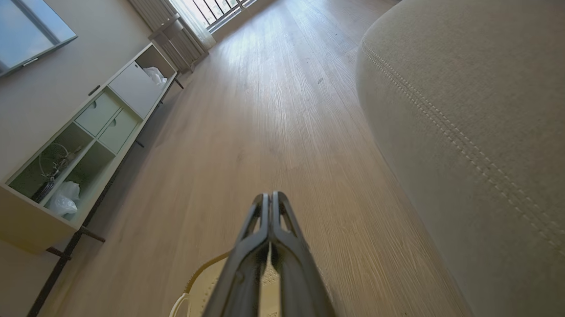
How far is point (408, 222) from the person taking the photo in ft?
1.78

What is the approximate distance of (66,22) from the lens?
1.93 m

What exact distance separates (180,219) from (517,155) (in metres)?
1.04

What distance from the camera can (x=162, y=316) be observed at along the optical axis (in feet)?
2.37

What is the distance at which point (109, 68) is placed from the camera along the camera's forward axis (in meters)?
2.12

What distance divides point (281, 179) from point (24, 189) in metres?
1.33

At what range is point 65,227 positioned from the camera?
43.44 inches

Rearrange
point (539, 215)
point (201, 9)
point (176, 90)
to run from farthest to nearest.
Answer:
1. point (201, 9)
2. point (176, 90)
3. point (539, 215)

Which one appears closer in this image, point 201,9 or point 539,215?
point 539,215

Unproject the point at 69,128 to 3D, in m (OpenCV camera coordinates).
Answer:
(-1.193, -0.166, 1.338)

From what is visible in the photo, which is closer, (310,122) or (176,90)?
(310,122)

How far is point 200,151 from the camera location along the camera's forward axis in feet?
4.39

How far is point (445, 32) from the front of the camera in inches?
11.05

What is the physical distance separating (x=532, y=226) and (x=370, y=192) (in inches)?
19.35

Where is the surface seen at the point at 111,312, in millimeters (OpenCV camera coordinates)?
(-610, 554, 856)

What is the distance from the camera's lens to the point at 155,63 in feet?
7.70

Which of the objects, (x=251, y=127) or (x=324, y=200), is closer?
(x=324, y=200)

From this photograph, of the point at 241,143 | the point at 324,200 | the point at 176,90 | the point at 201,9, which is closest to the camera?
the point at 324,200

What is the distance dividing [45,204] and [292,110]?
4.126ft

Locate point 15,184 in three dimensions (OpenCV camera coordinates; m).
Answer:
(-1.318, 0.129, 1.138)

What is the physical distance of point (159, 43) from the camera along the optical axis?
2.78 meters

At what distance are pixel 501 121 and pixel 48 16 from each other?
8.728 feet

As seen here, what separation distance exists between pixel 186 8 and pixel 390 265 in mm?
3456
